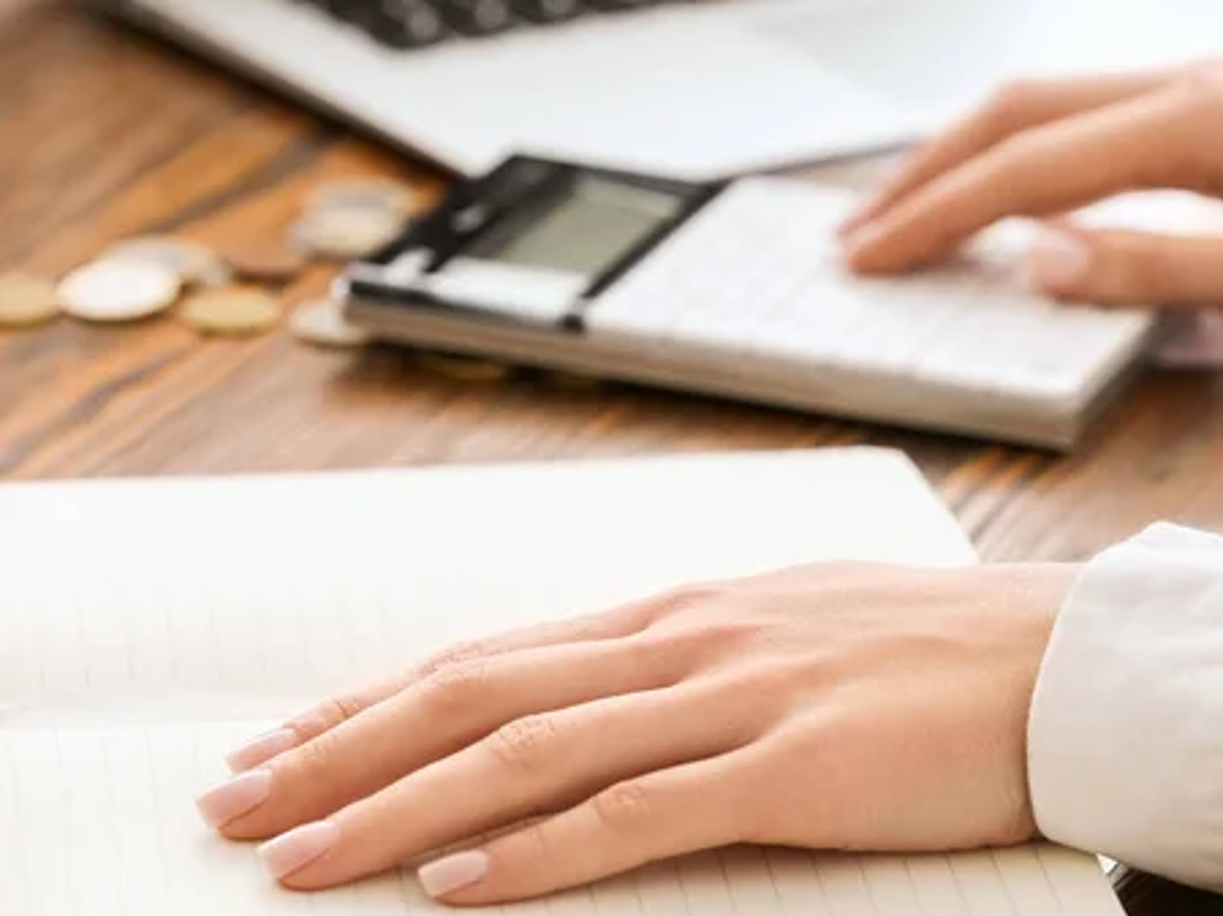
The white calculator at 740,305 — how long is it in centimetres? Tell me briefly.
Roughly 18 cm.
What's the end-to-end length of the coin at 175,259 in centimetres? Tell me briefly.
I'd put the coin at 175,259 at 3 cm.
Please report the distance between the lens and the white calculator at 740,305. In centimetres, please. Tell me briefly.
Approximately 89 cm.
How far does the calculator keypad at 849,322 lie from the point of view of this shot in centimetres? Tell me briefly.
Approximately 89 cm.
